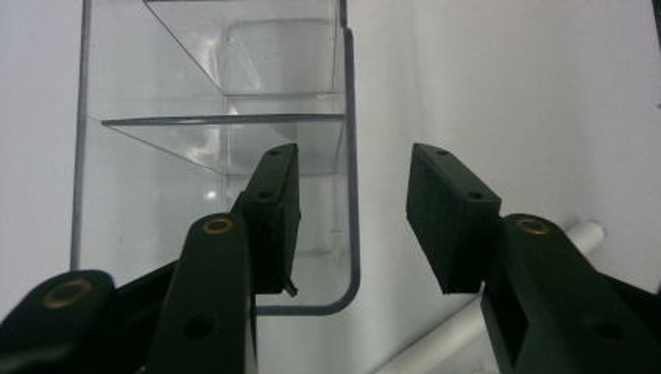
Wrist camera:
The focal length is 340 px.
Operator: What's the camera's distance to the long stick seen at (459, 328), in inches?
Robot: 7
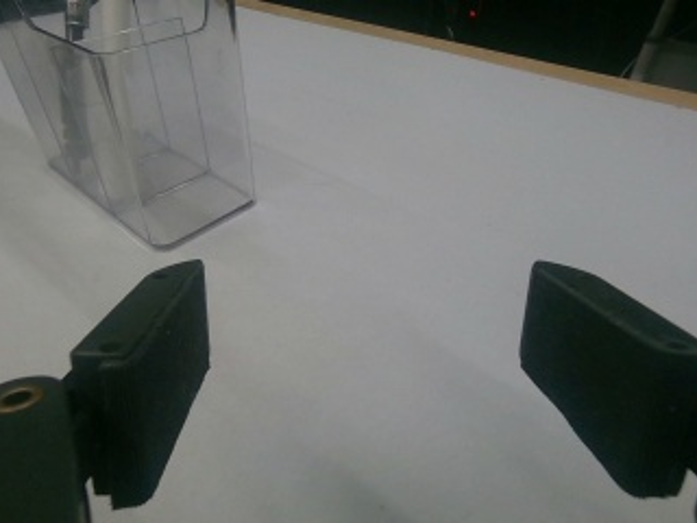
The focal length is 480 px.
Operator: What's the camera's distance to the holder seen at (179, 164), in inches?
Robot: 8
